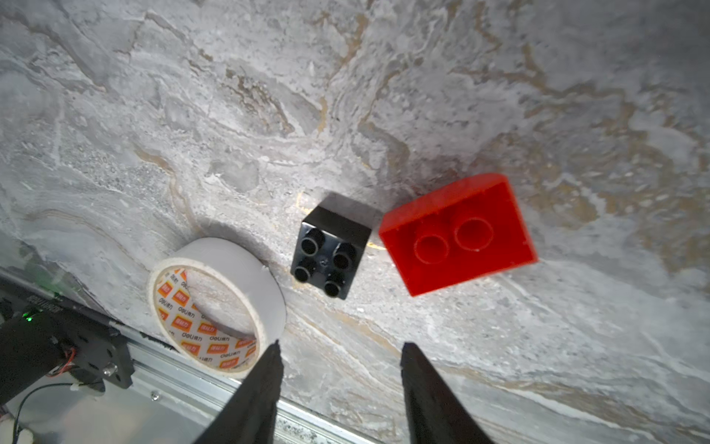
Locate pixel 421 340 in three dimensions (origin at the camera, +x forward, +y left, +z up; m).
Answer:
(0.143, -0.044, -0.066)

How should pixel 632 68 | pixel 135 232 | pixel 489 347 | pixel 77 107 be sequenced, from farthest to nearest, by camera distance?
pixel 135 232
pixel 77 107
pixel 489 347
pixel 632 68

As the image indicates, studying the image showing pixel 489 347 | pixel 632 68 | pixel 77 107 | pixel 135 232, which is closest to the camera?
pixel 632 68

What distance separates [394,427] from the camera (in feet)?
0.578

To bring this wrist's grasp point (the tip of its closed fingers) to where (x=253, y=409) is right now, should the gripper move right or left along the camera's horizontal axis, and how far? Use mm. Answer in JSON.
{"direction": "left", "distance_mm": 26}

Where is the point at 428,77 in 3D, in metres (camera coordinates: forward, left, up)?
(0.096, -0.032, 0.051)

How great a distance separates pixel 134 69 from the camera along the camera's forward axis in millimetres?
132

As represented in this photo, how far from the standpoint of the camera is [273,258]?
15.2cm

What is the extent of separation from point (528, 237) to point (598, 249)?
4.4 centimetres

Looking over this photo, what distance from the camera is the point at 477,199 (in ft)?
0.293

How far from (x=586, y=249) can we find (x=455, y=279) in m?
0.057

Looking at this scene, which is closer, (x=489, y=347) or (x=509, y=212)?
(x=509, y=212)

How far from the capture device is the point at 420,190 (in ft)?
0.372

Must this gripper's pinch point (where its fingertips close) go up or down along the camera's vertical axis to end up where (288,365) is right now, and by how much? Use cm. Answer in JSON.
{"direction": "down", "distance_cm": 5.3}

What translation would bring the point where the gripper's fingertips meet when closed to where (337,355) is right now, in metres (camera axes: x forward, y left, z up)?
(0.072, 0.005, -0.036)

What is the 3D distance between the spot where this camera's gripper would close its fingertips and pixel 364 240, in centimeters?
4.7

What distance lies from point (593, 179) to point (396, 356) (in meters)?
0.126

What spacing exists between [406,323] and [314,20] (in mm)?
145

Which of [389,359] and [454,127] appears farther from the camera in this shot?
[389,359]

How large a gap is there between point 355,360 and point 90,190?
0.718ft

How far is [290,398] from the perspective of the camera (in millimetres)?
200

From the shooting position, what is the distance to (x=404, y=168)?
111 mm

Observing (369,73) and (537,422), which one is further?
(537,422)

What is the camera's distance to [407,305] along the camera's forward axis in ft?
0.449

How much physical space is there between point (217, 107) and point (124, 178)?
0.309 feet

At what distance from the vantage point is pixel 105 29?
0.129 metres

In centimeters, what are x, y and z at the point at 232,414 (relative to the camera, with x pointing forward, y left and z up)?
(6.4, 2.9, -4.7)
